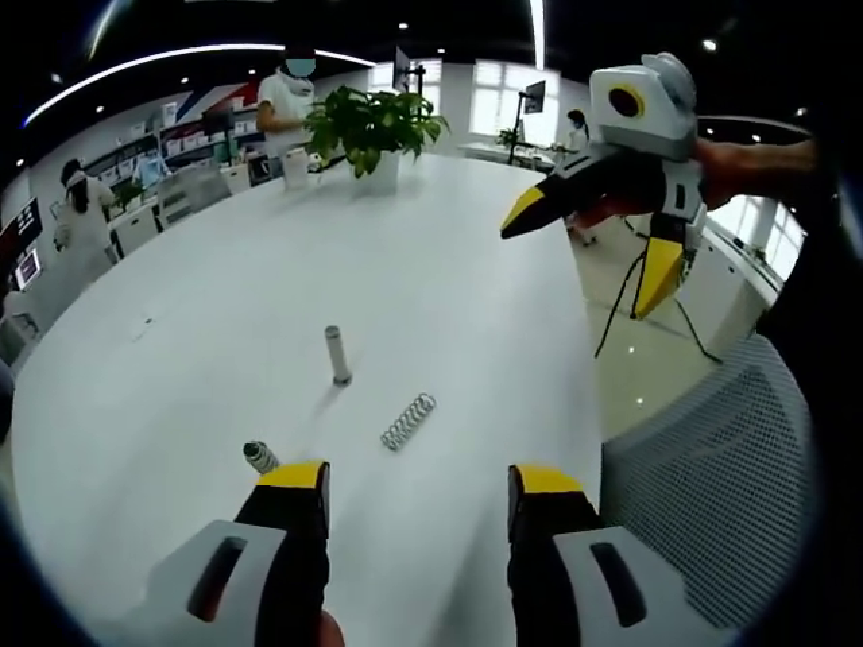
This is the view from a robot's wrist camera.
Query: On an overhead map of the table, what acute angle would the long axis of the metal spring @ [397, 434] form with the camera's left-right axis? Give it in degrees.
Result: about 55 degrees
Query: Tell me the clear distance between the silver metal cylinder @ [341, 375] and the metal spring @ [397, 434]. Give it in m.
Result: about 0.06 m
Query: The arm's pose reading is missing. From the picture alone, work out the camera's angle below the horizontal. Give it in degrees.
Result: about 39 degrees
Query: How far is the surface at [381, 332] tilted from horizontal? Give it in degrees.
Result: about 0 degrees
